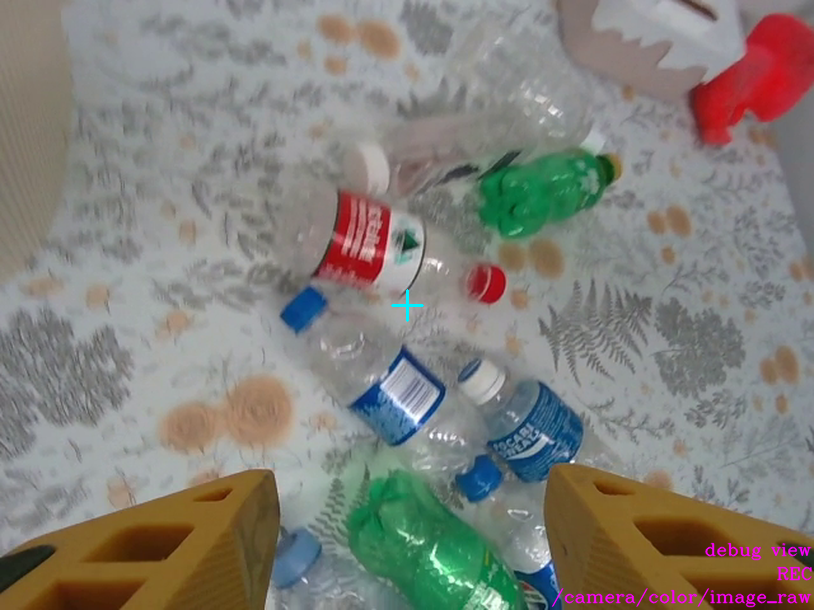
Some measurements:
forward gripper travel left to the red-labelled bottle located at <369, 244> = 9.2 inches
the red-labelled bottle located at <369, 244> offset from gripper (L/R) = 1.0 inches to the left
